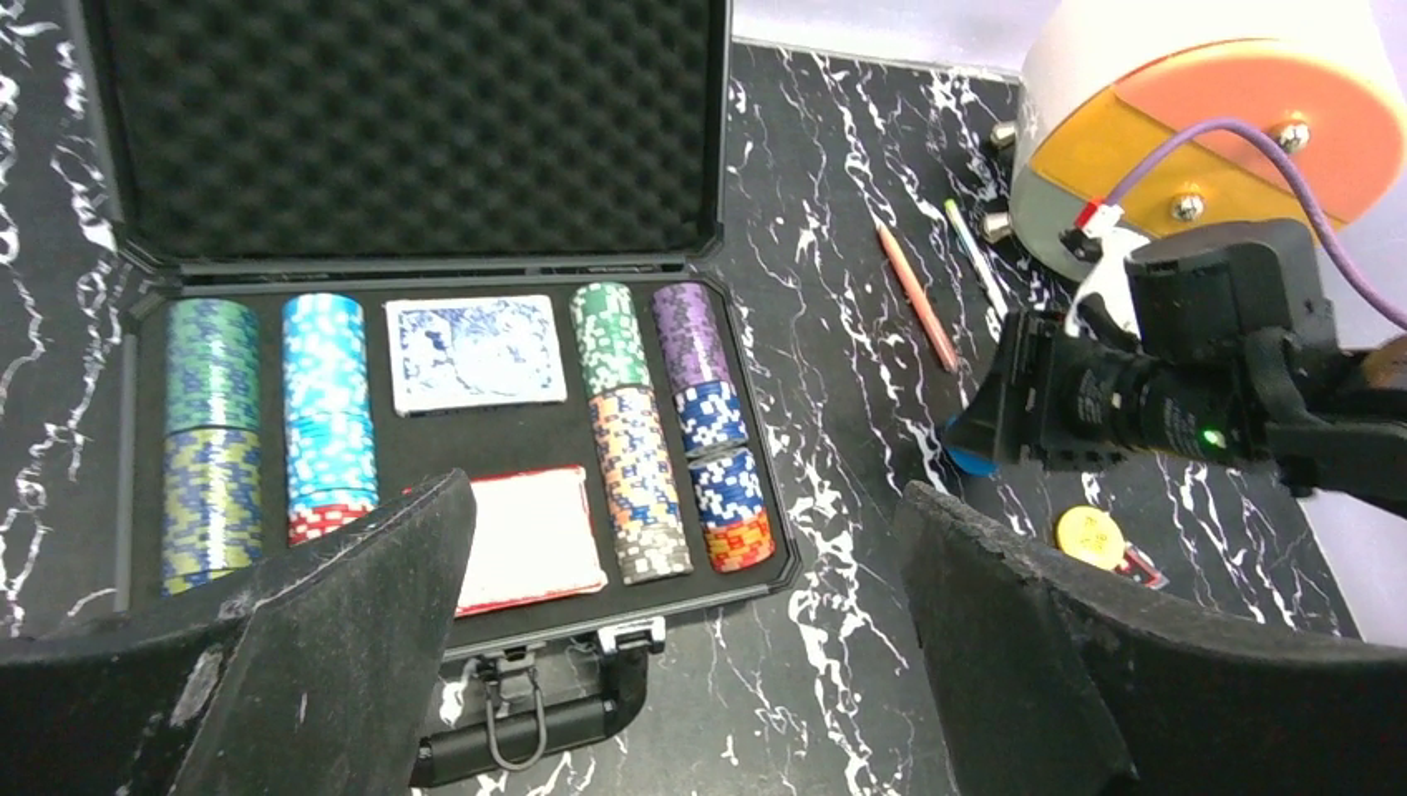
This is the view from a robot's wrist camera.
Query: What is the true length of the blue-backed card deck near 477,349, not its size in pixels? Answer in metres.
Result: approx. 0.090 metres
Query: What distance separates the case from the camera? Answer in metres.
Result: approx. 0.401 metres
